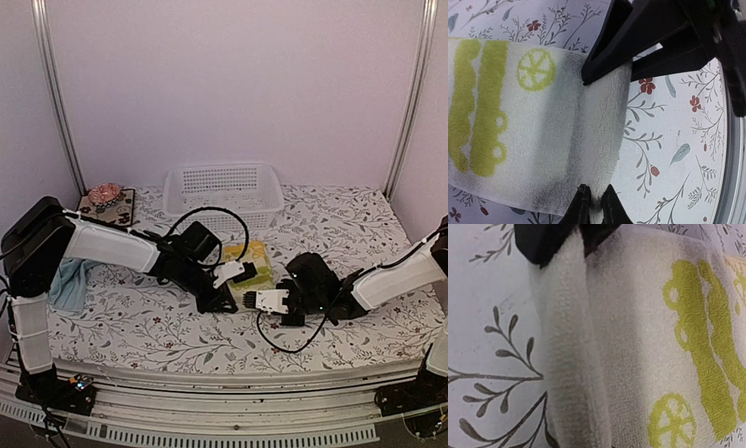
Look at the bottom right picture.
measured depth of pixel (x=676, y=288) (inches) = 5.2
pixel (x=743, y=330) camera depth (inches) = 6.1
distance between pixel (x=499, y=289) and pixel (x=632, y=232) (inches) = 3.0
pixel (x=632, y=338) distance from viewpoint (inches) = 4.4
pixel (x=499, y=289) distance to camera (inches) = 3.7
